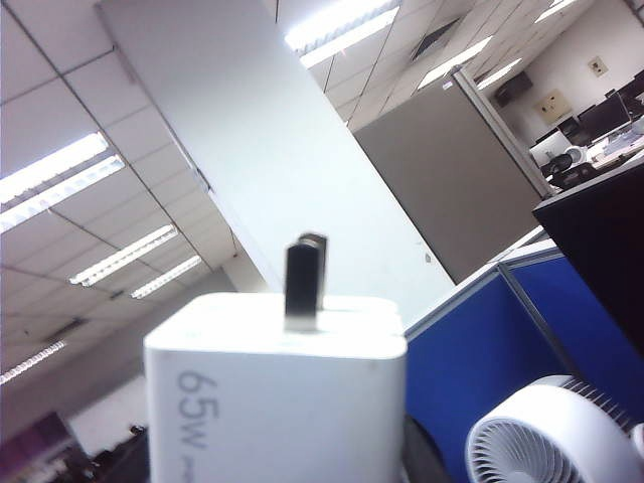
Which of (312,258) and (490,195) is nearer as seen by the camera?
(312,258)

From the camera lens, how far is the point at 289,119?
5.381ft

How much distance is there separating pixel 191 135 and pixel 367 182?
24.95 inches

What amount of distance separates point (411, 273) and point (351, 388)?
153.8cm

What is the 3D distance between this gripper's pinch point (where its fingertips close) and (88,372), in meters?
5.48

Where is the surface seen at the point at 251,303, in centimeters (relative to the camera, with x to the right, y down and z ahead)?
(-1.7, 1.4, 10.0)

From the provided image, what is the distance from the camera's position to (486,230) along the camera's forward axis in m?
1.64

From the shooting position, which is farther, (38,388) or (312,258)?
(38,388)

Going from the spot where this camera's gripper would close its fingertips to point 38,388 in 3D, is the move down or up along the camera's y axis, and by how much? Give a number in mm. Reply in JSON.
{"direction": "down", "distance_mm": 1483}

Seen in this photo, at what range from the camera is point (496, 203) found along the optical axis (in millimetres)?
1648

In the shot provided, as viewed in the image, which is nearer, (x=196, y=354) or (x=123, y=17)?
(x=196, y=354)

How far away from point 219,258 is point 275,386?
513.1 cm

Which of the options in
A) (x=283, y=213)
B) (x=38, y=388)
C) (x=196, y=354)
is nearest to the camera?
(x=196, y=354)

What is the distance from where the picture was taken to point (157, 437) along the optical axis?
3.10 inches

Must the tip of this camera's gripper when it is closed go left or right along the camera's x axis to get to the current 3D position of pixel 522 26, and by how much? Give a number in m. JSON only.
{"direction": "right", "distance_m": 1.984}

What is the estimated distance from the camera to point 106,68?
2163 millimetres

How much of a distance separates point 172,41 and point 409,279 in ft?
3.87

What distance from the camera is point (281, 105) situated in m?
1.65

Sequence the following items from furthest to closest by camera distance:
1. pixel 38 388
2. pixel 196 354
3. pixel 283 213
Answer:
pixel 38 388 → pixel 283 213 → pixel 196 354

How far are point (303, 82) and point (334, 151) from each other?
28.6cm

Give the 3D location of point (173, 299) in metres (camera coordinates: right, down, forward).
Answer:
(-1.743, 0.671, 5.186)

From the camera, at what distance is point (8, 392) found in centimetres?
464.5

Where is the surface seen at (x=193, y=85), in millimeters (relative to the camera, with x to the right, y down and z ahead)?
(-471, -544, 1613)

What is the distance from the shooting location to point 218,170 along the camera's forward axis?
1.57 m

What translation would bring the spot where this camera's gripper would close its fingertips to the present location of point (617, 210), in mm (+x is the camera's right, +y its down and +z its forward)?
(227, -59, 250)

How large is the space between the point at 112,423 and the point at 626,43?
6205 millimetres

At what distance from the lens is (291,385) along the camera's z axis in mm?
78
